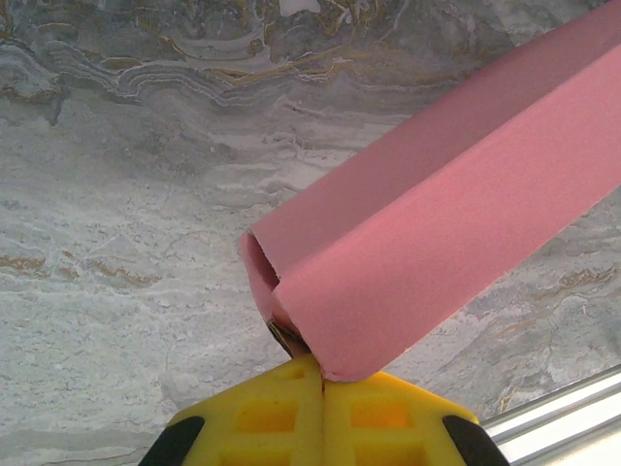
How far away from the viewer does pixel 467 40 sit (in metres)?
0.224

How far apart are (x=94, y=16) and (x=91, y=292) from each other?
133 millimetres

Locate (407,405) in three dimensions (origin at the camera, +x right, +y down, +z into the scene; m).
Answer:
(0.016, 0.030, 0.067)

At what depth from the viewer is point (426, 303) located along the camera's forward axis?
0.284 feet

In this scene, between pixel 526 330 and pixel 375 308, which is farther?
pixel 526 330

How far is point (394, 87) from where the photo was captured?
0.714ft

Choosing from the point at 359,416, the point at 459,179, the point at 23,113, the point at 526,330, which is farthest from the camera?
the point at 526,330

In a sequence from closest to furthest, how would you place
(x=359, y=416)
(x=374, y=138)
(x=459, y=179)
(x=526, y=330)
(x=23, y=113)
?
(x=359, y=416)
(x=459, y=179)
(x=23, y=113)
(x=374, y=138)
(x=526, y=330)

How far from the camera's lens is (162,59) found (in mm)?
185

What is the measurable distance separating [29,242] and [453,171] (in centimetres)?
19.6

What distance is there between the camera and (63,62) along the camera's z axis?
0.175 m

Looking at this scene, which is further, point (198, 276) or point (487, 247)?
point (198, 276)

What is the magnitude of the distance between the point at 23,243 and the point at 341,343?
7.04 inches

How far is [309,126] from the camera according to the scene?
8.22 inches

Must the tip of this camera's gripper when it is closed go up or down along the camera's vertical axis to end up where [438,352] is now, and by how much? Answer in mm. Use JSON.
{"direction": "down", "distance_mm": 45}

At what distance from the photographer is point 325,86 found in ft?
0.681

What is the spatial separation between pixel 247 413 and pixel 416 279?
45 mm

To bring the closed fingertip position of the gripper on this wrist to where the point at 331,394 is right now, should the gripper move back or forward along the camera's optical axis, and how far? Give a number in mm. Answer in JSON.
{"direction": "back", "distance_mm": 23}

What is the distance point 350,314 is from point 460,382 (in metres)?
0.222

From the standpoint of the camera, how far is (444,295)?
88 mm

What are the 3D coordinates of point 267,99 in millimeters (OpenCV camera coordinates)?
(-25, -71, 201)

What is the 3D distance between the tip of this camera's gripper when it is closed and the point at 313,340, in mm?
17

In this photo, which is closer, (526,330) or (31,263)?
(31,263)

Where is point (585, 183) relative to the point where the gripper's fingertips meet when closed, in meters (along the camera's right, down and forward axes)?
(0.066, -0.048, 0.002)

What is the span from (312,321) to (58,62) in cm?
18.0

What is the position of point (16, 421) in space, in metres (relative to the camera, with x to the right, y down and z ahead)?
(-0.154, 0.097, 0.195)

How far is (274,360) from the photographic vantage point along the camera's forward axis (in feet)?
0.741
